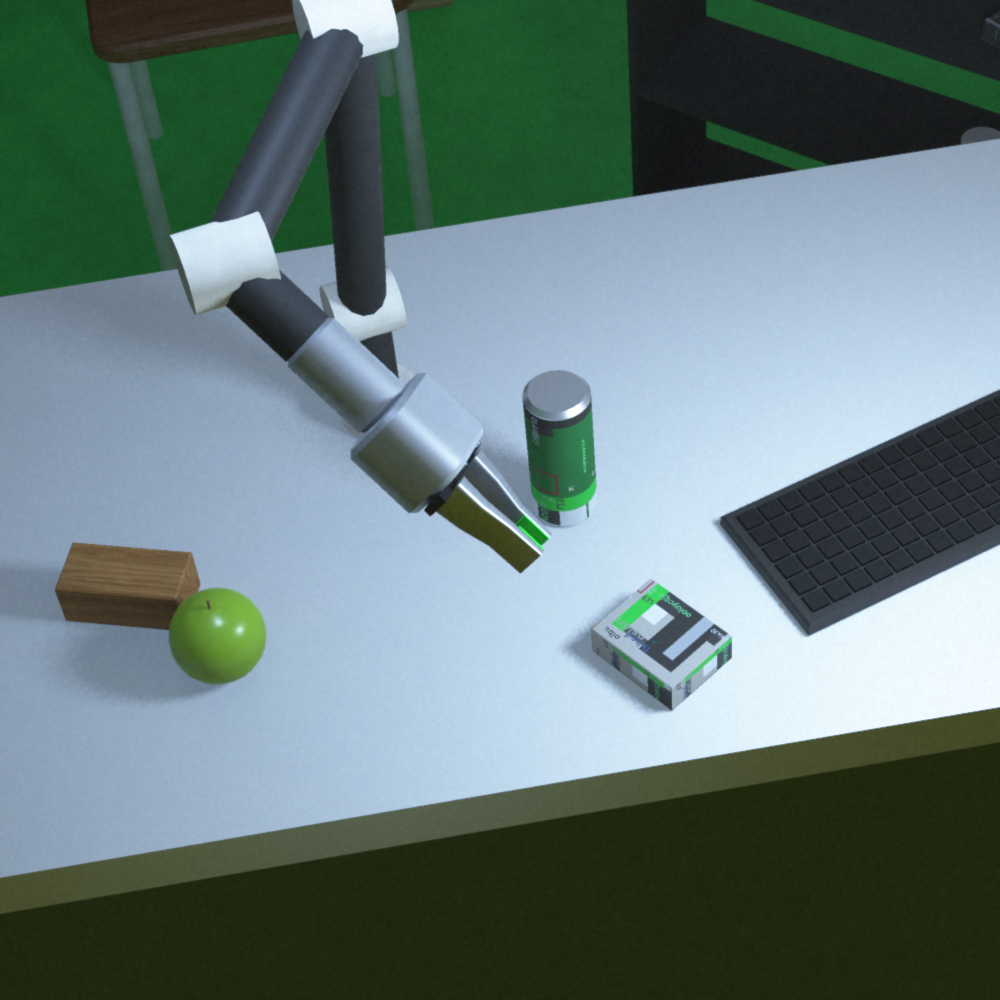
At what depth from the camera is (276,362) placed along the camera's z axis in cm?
189.4

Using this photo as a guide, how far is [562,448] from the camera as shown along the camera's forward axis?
1.671m

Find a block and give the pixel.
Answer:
(125, 585)

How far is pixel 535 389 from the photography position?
166.4 centimetres

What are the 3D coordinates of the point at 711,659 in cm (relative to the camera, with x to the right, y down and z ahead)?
(15.9, 12.0, 162.2)

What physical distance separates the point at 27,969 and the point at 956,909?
1.596 ft

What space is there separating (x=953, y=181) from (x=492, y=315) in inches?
17.65

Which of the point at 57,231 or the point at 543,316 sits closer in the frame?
the point at 543,316

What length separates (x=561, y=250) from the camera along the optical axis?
6.436 feet

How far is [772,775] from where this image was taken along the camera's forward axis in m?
1.038

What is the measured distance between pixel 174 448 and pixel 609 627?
1.420ft

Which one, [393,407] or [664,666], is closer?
[393,407]

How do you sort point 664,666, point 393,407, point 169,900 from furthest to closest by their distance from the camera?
point 664,666 → point 393,407 → point 169,900

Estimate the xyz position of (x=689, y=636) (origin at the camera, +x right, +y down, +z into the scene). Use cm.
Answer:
(14.3, 10.3, 162.8)

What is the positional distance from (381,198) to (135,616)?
384 mm

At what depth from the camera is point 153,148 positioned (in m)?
3.436

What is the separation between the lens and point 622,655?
1.627 metres

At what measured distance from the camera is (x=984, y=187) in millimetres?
1976
